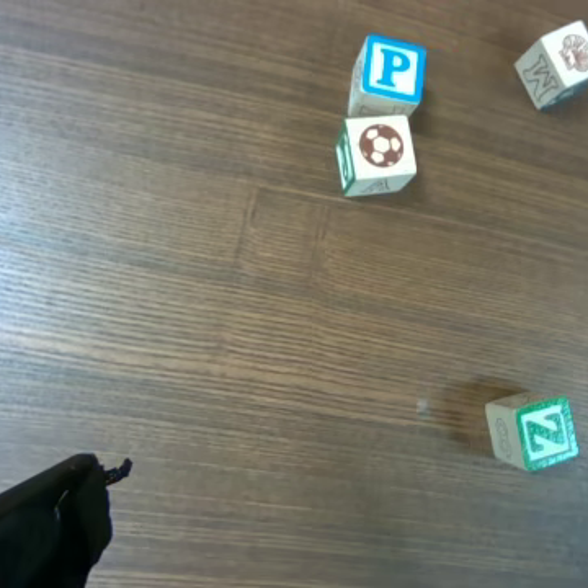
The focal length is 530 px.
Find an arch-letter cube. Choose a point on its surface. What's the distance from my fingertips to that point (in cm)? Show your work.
Where the fingertips would meet: pixel (359, 482), depth ≈ 9.5 cm
Arch-letter cube: pixel (562, 62), depth ≈ 27.8 cm
Ahead = object depth - fingertip depth = 27.8 - 9.5 = 18.3 cm
Right of the fingertips ≈ 10.6 cm
Down from the fingertips ≈ -15.7 cm
Total distance = sqrt(ahead^2 + right^2 + down^2) = sqrt(18.3^2 + 10.6^2 + (-15.7)^2) = 26.3 cm
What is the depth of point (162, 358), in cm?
24.3
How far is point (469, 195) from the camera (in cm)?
28.9
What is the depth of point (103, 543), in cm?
9.6
